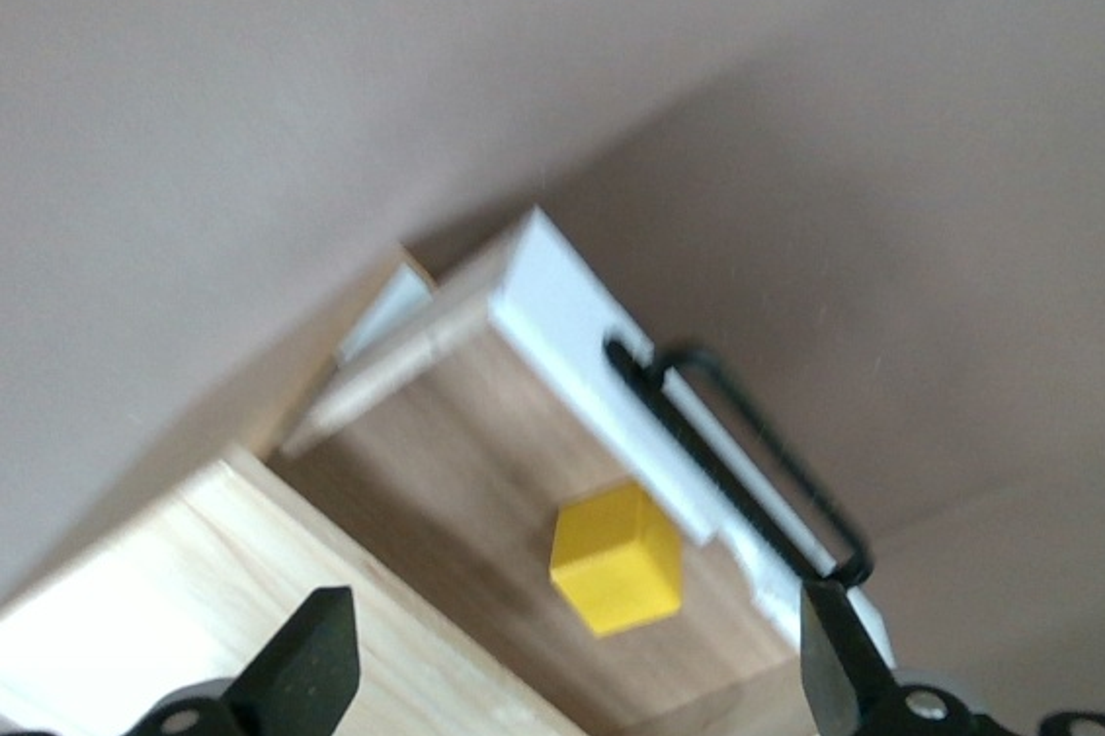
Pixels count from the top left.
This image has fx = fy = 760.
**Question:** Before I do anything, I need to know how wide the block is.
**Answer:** Approx. 7.3 centimetres.

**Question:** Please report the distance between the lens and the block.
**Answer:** Approx. 38.2 centimetres.

